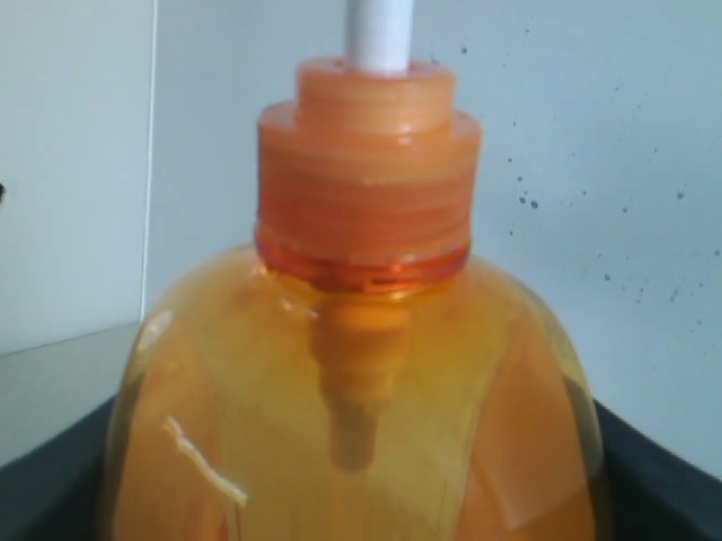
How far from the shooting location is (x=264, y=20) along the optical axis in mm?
585

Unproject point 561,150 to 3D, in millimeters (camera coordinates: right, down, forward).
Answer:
(138, -66, 384)

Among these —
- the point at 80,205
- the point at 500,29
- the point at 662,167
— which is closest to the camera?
the point at 662,167

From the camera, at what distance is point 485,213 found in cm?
43.1

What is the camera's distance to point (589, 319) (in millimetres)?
391

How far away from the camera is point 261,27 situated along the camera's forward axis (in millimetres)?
590

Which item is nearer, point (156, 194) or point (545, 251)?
point (545, 251)

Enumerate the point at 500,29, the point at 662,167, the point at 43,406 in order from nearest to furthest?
1. the point at 662,167
2. the point at 500,29
3. the point at 43,406

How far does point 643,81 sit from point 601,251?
110mm

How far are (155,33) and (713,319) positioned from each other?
0.683 metres

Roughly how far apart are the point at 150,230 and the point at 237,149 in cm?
23.8

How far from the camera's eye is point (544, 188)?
15.61 inches

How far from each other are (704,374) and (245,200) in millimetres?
489

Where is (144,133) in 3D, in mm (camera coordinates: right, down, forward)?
(-288, -151, 750)

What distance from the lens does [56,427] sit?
0.578m

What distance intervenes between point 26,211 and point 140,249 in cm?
16.3

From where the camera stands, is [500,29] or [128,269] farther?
[128,269]

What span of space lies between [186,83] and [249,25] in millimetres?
136

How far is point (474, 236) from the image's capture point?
44.1cm

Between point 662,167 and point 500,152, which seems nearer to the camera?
point 662,167

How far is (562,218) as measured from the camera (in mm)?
391

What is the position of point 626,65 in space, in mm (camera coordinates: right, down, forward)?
(166, -112, 349)

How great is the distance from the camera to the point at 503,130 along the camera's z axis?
1.344 ft
